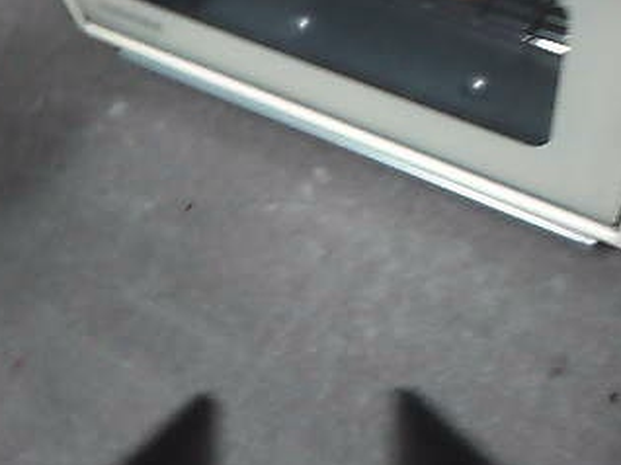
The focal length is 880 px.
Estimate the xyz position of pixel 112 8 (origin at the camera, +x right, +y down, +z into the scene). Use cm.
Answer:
(-10.2, -11.5, 44.9)

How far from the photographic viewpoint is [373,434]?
0.373 meters

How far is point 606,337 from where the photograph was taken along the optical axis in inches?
14.99

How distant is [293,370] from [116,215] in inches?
4.97

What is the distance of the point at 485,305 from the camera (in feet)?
1.297

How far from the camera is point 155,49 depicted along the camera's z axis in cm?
46.0

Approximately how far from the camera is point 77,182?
458mm

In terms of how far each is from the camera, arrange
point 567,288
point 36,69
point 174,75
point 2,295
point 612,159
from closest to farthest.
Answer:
point 612,159, point 567,288, point 2,295, point 174,75, point 36,69

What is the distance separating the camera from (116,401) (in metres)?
0.395

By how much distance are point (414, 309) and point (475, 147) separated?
78 millimetres

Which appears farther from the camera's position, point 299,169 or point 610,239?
point 299,169

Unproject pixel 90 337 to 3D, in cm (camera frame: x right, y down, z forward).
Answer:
(-10.3, 4.9, 41.3)

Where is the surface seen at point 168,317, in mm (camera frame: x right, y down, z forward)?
(-66, 40, 413)

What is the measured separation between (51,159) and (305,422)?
20.2 cm

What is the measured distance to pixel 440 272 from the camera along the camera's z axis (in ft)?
1.332

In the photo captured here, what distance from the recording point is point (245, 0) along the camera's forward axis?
0.476 metres

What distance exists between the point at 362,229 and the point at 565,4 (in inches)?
6.67

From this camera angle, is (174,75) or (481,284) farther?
(174,75)

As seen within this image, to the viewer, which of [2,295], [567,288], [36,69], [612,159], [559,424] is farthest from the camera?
[36,69]

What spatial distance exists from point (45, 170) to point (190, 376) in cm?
14.6

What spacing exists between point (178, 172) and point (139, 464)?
0.362 m

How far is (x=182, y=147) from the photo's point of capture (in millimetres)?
461
